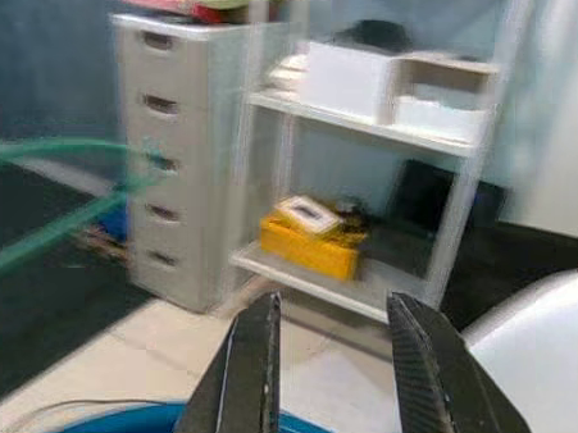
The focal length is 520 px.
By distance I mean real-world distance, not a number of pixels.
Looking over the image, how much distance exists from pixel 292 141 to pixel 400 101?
1.404 ft

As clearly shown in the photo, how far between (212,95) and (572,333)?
3.136 ft

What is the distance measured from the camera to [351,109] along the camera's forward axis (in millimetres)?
1085

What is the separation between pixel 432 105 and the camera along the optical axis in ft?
3.375

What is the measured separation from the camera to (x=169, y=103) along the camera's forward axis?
1.191 metres

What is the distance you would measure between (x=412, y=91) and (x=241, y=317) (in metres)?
1.048

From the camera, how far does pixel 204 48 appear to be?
109.9 centimetres

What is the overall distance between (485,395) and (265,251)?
1.253 metres

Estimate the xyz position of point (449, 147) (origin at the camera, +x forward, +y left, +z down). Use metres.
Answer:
(1.006, -0.307, -0.131)

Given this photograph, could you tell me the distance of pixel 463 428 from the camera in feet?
0.230

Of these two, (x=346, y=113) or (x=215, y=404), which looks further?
(x=346, y=113)

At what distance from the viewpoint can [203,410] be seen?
0.245 feet

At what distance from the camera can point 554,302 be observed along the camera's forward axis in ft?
1.110

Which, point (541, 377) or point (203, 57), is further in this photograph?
point (203, 57)

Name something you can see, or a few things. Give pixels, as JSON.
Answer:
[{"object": "hanger", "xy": [7, 241]}]

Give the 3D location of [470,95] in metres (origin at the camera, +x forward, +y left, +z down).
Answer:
(1.029, -0.356, -0.236)

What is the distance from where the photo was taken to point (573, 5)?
105.0 centimetres

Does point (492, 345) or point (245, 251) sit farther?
point (245, 251)
